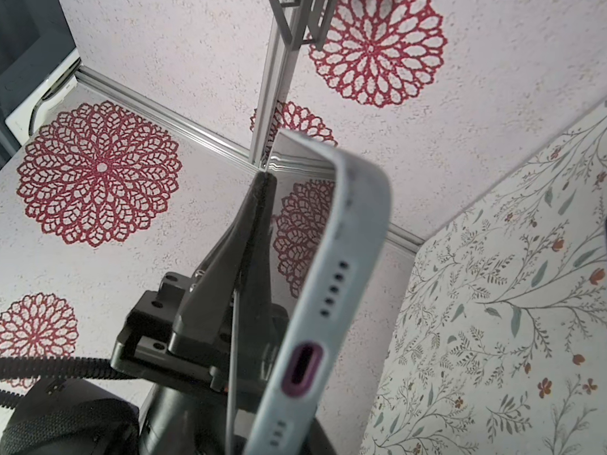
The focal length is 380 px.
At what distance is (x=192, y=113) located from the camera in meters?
0.899

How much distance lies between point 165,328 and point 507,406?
0.373 m

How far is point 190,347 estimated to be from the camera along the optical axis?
0.548 feet

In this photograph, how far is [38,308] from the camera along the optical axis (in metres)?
0.704

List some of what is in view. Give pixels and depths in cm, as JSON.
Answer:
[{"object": "phone case", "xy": [327, 266], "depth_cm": 6.6}]

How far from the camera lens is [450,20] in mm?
541

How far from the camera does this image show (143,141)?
908 millimetres

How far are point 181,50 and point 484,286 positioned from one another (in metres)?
0.674

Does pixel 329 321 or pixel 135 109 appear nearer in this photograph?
pixel 329 321

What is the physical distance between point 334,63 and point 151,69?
44.8 centimetres

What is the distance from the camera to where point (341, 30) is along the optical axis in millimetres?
604

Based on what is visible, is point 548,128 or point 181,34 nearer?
point 548,128

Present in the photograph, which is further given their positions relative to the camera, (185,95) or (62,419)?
(185,95)

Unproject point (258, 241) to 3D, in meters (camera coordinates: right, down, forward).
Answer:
(-0.023, 0.006, 0.180)

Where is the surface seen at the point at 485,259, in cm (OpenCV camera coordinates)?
(25.2, 4.1, 59.2)

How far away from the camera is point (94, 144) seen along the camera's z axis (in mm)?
874

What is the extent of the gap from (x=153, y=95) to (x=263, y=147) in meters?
0.321

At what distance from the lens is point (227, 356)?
169 mm
